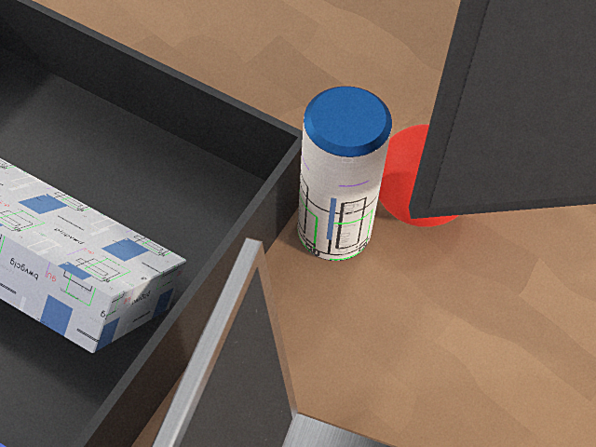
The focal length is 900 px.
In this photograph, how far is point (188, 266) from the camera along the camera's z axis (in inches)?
24.67

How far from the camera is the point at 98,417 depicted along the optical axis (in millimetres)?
494

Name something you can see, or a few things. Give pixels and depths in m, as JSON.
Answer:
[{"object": "can", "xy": [341, 170], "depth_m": 0.537}, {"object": "box", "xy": [32, 244], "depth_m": 0.535}]

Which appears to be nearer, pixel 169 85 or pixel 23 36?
pixel 169 85

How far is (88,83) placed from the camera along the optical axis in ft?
2.282

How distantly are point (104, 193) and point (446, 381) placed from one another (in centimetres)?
27.8

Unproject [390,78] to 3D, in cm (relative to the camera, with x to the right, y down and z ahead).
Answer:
(7.5, -11.7, 72.5)

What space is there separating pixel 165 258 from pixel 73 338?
0.086 meters

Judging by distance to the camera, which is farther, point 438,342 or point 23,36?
point 23,36

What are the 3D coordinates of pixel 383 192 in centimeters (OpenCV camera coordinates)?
(5.9, -2.2, 62.2)

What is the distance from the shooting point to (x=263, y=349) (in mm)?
446

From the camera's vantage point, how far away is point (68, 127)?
27.03 inches

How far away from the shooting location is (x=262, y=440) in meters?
0.491

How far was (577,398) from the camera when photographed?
1.930 ft

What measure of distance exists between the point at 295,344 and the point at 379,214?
12.0 cm

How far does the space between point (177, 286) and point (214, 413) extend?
0.767 feet

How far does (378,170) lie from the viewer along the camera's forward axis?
55.4 cm
